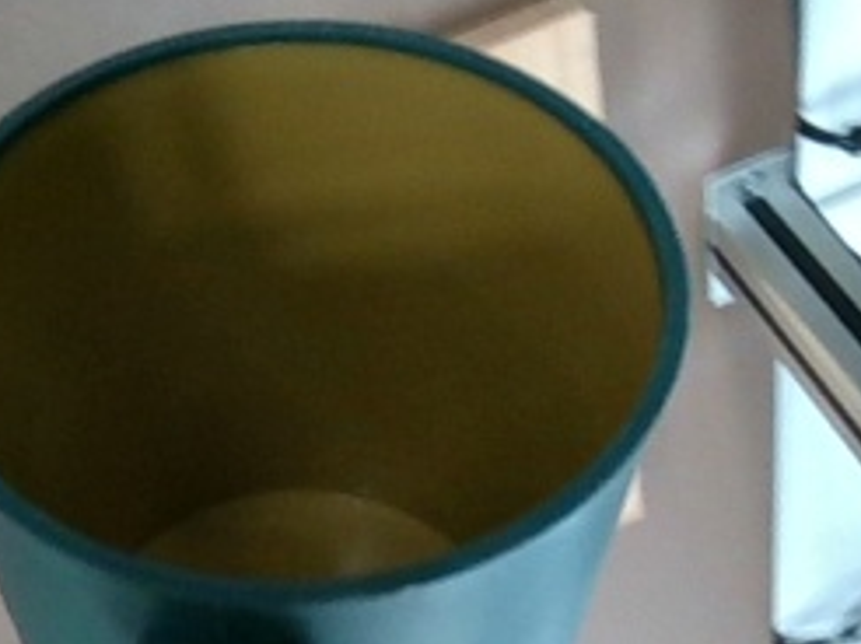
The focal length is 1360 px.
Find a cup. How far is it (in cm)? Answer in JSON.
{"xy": [295, 316], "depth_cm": 20.1}
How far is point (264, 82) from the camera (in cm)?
17.1
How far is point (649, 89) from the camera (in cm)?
55.3
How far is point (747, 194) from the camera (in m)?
0.60
